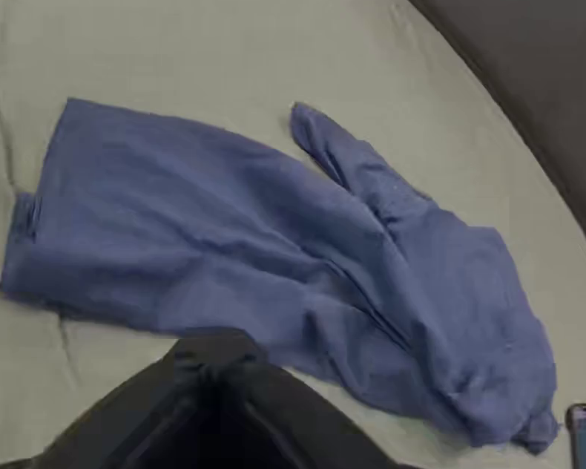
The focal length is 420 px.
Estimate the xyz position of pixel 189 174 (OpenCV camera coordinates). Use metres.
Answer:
(-0.101, -0.058, 0.402)

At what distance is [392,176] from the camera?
20.25 inches

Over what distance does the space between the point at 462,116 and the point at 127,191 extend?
678 millimetres

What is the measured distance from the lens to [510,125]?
88.0 cm

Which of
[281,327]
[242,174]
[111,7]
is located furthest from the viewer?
[111,7]

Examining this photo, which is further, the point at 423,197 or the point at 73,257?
the point at 423,197

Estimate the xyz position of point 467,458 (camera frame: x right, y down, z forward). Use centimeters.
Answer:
(17.6, 22.5, 36.7)

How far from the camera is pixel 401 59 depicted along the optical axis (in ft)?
2.71

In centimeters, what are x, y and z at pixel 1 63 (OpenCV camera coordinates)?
(-33.4, -18.8, 37.6)

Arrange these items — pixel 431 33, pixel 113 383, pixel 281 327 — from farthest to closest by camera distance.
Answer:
pixel 431 33 → pixel 281 327 → pixel 113 383

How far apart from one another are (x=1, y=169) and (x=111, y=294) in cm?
16.5

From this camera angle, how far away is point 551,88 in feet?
2.59

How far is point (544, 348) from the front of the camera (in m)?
0.41

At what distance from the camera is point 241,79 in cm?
54.6

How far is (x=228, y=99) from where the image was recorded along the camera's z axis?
510mm

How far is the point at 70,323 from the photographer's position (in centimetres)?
28.5

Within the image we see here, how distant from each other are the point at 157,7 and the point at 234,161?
13.52 inches

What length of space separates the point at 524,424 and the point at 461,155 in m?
0.45

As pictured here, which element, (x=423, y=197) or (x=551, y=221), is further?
(x=551, y=221)

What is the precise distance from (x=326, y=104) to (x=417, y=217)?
0.22 metres

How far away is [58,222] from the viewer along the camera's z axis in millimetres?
308

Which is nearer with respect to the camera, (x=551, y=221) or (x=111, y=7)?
(x=111, y=7)

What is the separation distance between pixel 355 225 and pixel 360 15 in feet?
2.32
